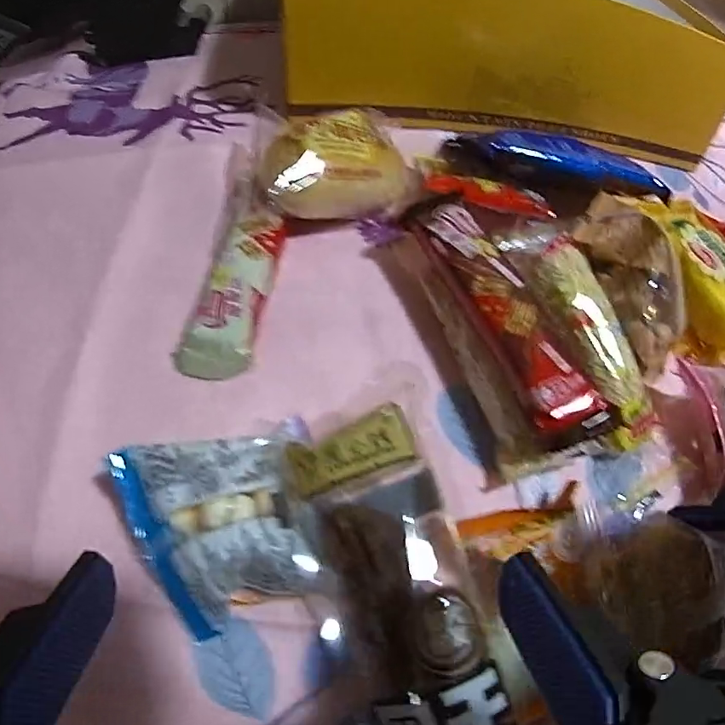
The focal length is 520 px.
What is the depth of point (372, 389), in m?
0.210
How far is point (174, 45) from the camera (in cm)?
35.7
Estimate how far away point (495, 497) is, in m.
0.188
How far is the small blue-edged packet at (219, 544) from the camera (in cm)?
18.0
